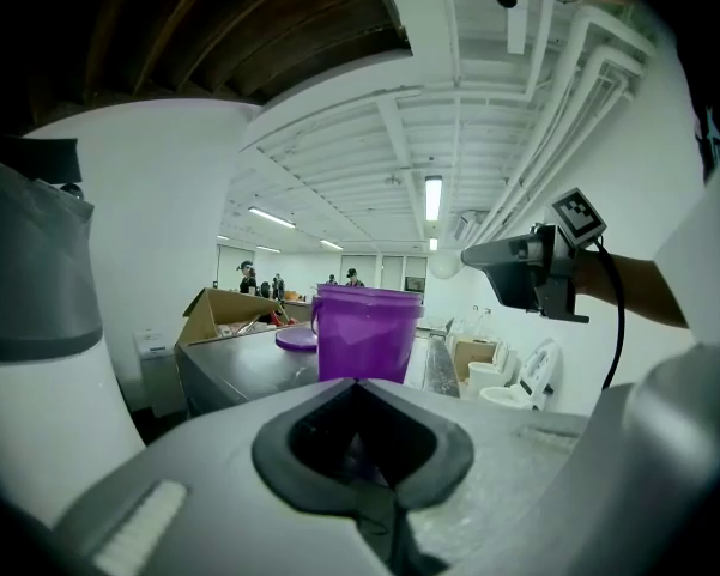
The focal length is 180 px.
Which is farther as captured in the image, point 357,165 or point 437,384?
point 357,165

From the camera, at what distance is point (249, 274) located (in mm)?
2678

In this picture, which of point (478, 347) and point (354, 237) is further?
point (354, 237)

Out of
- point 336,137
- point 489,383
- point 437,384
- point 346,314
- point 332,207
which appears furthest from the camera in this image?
point 332,207

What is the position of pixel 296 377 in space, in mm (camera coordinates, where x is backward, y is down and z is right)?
(-280, 154, -108)

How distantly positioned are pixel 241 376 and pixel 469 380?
9.822 ft

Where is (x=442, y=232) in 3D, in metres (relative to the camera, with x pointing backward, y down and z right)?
(-3.742, -1.223, 1.838)

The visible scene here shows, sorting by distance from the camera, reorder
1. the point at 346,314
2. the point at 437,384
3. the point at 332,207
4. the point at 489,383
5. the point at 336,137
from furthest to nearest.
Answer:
the point at 332,207 → the point at 489,383 → the point at 336,137 → the point at 437,384 → the point at 346,314

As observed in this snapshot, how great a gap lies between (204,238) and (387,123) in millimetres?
1710

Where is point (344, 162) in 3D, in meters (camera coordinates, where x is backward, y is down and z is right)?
(-2.084, -1.652, -0.194)

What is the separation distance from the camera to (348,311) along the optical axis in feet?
0.67

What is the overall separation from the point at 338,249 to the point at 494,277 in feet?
15.54

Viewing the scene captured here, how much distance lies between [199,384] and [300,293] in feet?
15.58

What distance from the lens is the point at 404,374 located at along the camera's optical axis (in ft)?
0.80

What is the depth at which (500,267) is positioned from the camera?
20.7 centimetres

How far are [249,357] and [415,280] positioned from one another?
4805 mm

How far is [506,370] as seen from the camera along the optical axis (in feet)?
5.96

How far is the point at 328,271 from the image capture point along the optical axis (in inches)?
187.33

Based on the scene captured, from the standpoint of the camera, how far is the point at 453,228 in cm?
375.8

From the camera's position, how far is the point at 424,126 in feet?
4.45

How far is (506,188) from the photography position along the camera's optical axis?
1.52 meters

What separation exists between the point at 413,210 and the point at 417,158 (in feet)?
3.44

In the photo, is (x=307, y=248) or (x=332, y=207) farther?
(x=307, y=248)
